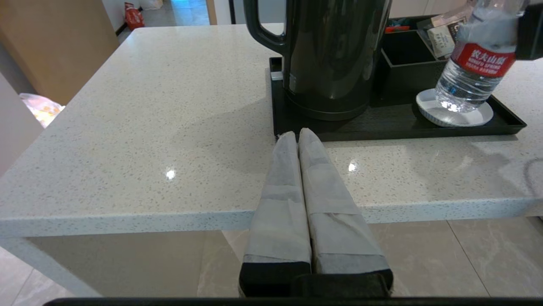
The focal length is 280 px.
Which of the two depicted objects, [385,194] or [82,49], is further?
[82,49]

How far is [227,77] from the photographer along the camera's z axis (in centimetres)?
53.9

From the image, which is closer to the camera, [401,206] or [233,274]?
[401,206]

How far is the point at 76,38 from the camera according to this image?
4.888ft

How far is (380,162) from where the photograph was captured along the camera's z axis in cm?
37.1

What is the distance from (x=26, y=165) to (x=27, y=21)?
1.219 metres

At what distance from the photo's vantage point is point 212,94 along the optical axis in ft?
1.636

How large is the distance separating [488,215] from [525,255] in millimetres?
1145

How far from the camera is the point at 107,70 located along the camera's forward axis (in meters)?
0.571

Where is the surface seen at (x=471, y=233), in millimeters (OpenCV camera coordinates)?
(863, 333, 1187)

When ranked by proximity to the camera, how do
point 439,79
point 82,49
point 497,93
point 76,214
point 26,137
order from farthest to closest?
point 82,49 → point 26,137 → point 497,93 → point 439,79 → point 76,214

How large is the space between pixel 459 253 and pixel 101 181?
131.3cm

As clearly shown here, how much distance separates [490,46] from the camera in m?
0.311

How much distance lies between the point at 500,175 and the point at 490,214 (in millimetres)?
56

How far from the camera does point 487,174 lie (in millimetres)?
351

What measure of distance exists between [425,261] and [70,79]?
74.25 inches

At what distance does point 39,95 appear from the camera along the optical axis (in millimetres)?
1222

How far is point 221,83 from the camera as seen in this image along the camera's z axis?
0.521 metres

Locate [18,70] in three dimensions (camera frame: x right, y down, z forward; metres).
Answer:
(-1.057, -0.359, 1.137)

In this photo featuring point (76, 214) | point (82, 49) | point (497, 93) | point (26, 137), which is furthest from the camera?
point (82, 49)

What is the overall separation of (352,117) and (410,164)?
4.18 inches

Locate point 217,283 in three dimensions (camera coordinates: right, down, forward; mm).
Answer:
(-222, 514, 1123)

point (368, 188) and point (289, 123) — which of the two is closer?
point (368, 188)
